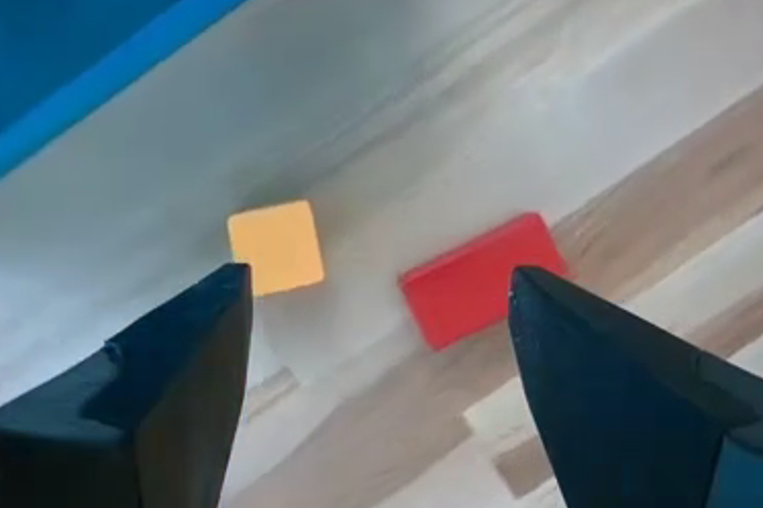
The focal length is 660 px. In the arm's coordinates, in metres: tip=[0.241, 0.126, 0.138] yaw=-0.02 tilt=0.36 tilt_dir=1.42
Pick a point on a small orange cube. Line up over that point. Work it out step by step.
Small orange cube: pixel (278, 243)
Spot straight below the gripper: (341, 234)
Error right in the picture ≈ -0.023 m
Error up in the picture ≈ 0.000 m
Picture right, in the arm's axes = (cos(yaw), sin(yaw)) = (cos(-0.02), sin(-0.02)) = (1.000, -0.020)
Picture up, in the arm's axes = (-sin(yaw), cos(yaw)) = (0.020, 1.000)
Move = error right · picture right + error up · picture up = -0.023 · (1.000, -0.020) + 0.000 · (0.020, 1.000) = (-0.023, 0.000) m
Target = tip + move = (0.241, 0.126) + (-0.023, 0.000) = (0.218, 0.126) m
Distance to move = √((-0.023)² + 0.000²) = 0.023 m
Lined up already (within 0.02 m)? 0.023 ≥ 0.02, so no
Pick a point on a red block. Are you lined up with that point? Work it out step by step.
Red block: pixel (484, 278)
Spot straight below the gripper: (341, 234)
Error right in the picture ≈ 0.054 m
Error up in the picture ≈ -0.016 m
Picture right, in the arm's axes = (cos(yaw), sin(yaw)) = (cos(-0.02), sin(-0.02)) = (1.000, -0.020)
Picture up, in the arm's axes = (-sin(yaw), cos(yaw)) = (0.020, 1.000)
Move = error right · picture right + error up · picture up = 0.054 · (1.000, -0.020) + (-0.016) · (0.020, 1.000) = (0.054, -0.017) m
Target = tip + move = (0.241, 0.126) + (0.054, -0.017) = (0.295, 0.109) m
Distance to move = √(0.054² + (-0.017)²) = 0.057 m
Lined up (within 0.02 m)? 0.057 ≥ 0.02, so no
